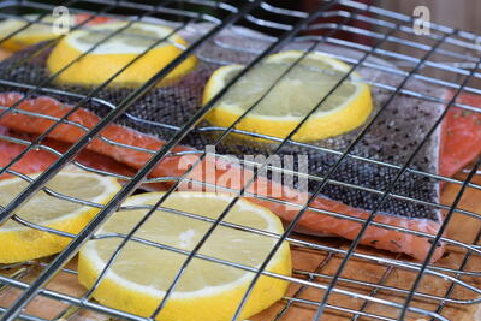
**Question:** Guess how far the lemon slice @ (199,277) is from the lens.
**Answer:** Approx. 33.5 centimeters

